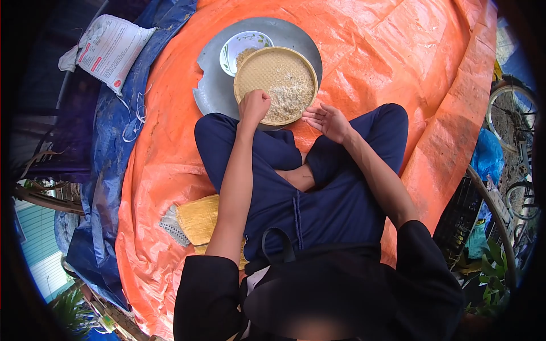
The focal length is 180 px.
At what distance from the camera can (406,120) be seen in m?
0.417

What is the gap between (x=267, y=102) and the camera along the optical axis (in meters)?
0.472

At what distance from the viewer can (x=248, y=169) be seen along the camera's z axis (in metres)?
0.413

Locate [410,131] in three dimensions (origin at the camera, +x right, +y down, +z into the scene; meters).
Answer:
(0.551, -0.140, 0.575)

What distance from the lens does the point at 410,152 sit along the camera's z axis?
58.9cm

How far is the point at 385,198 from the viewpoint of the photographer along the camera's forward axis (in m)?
0.334

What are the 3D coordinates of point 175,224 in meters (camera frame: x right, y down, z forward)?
(-0.463, 0.267, 0.650)

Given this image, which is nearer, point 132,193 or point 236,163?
point 236,163

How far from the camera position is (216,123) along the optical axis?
45.2 cm

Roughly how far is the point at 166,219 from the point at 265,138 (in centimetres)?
56.8

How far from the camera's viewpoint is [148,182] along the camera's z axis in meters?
0.645

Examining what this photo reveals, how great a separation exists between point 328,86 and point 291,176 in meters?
0.361

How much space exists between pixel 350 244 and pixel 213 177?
368 mm

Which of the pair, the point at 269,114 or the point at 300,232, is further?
the point at 269,114

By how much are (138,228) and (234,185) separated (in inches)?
30.81

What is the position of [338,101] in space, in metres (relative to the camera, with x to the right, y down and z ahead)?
(0.220, -0.234, 0.593)

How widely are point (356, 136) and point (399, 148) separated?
0.144 m

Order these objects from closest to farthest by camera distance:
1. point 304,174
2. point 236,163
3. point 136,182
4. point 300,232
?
point 300,232
point 236,163
point 304,174
point 136,182

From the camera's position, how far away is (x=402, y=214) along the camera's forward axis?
0.292 metres

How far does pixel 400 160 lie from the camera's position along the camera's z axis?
404 millimetres

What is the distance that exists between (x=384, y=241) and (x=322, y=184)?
0.880ft

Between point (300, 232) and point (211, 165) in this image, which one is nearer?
point (300, 232)

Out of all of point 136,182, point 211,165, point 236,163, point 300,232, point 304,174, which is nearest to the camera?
point 300,232
